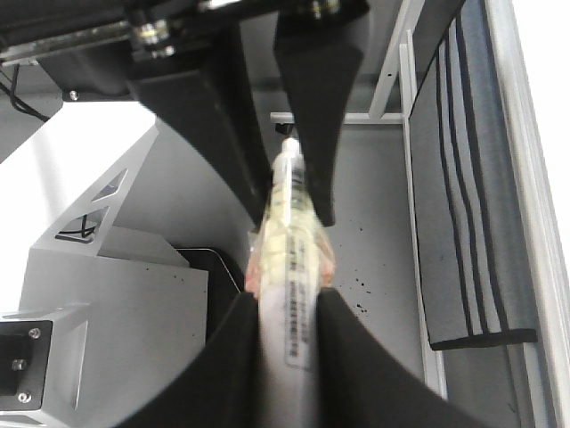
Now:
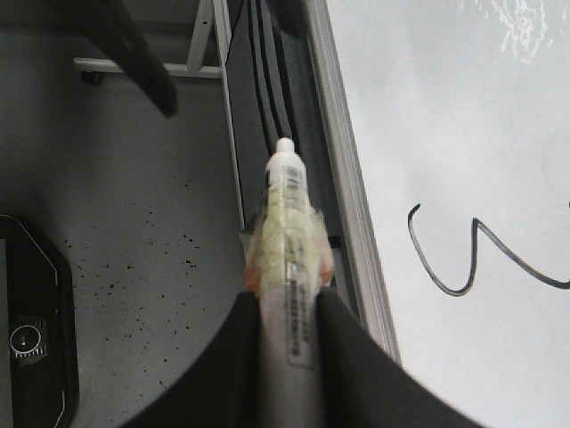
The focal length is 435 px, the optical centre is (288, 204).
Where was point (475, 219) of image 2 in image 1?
out of view
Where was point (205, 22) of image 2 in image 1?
[390, 74]
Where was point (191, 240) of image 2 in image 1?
[362, 284]
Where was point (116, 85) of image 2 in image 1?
hidden
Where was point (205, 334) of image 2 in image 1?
hidden
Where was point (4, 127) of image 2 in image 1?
[214, 172]
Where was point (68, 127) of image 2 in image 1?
hidden
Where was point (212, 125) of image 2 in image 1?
[390, 170]
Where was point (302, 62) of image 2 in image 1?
[497, 134]
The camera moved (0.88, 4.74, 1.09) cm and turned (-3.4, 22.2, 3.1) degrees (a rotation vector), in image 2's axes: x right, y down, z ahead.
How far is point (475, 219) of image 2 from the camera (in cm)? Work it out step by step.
Same point in image 1: out of view, so can't triangulate
Depth by eye: about 27.4 cm
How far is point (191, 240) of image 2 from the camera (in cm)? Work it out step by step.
Same point in image 1: (362, 284)
Lens distortion: small
Without the rotation = (362, 284) rotated by (3.4, -22.2, -3.1) degrees = (195, 258)
Disparity in y = 258 - 240 = 18 px
Pixels from centre = 258 - 204 = 54 px
Depth = (focal length * move down - pixels from centre * move ahead) / disparity = (435 * 4.74 - 54 * 1.09) / 18 = (2061.9 - 58.86) / 18 = 2003.04 / 18 = 111.3 cm
